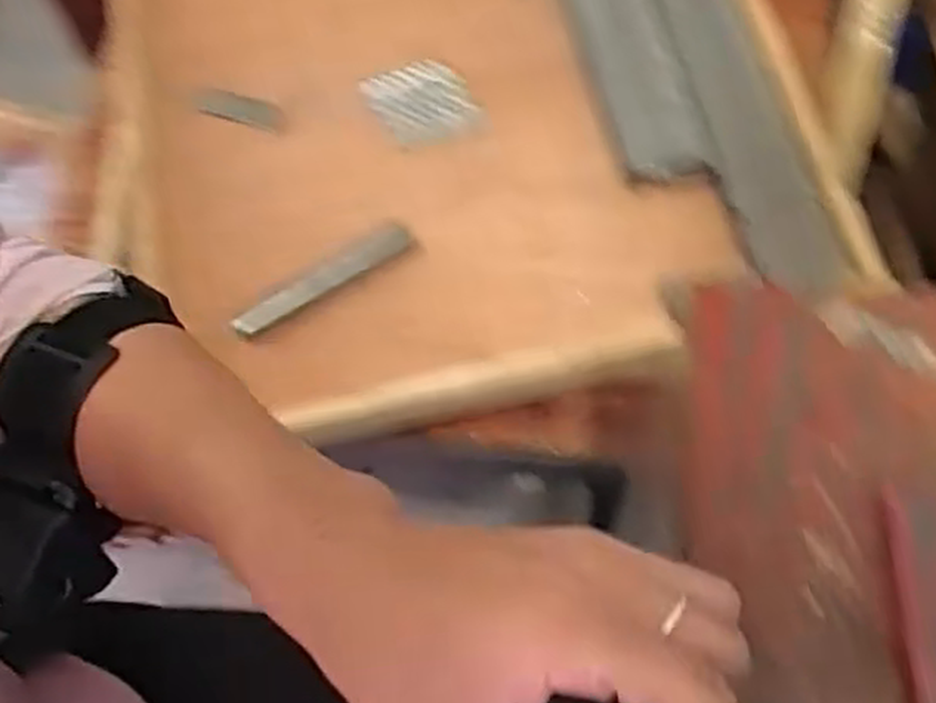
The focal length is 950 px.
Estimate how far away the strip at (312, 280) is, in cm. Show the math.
Edges: (232, 330), (410, 230)
Physical size ≈ 11.3 cm
Size in the image = √((410 − 232)² + (330 − 230)²) = 204 px
Distance = focal length × physical size ÷ size in the image = 950 × 11.3 ÷ 204 = 52.6 cm
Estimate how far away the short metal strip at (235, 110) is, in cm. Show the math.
Edges: (196, 97), (284, 121)
Physical size ≈ 5.7 cm
Size in the image = √((284 − 196)² + (121 − 97)²) = 91 px
Distance = focal length × physical size ÷ size in the image = 950 × 5.7 ÷ 91 = 59.5 cm
